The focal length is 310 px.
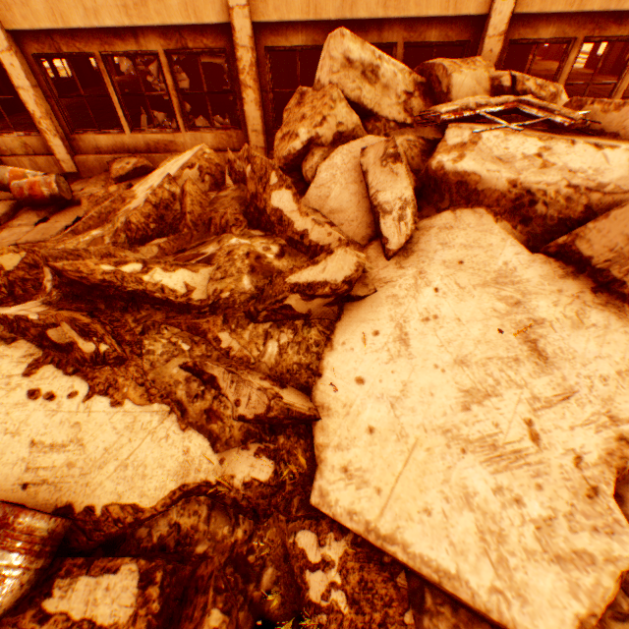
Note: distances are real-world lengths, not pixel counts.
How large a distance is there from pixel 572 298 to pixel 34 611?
5.04 metres

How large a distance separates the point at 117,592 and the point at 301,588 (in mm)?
1369

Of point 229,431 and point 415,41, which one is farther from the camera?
point 415,41

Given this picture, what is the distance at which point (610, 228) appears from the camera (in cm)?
297

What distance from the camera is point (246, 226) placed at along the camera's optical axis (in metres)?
4.22

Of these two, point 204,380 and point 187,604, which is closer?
point 187,604

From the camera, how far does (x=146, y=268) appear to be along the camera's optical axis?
3.32 m

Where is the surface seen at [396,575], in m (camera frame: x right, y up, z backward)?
(0.68, -2.18, -2.62)

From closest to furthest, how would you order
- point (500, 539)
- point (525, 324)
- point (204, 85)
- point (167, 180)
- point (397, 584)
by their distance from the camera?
point (500, 539)
point (397, 584)
point (525, 324)
point (167, 180)
point (204, 85)

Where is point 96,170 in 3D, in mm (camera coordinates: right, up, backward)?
(-5727, 3788, -8273)

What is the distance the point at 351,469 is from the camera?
2.75 meters

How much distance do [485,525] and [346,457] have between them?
3.71ft

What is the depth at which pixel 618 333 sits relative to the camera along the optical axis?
2895 mm

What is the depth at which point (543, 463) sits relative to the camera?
2.48 metres

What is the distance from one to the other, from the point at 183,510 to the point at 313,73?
15426mm

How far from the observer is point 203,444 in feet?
10.2

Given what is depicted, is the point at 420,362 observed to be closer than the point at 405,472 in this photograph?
No

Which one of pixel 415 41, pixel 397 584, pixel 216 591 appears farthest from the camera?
pixel 415 41

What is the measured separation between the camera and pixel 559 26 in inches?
246

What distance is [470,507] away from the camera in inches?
95.4

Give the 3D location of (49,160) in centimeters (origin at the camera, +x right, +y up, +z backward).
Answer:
(-684, 397, -812)

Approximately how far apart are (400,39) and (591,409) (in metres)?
7.49

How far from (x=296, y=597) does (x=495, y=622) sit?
1.53m
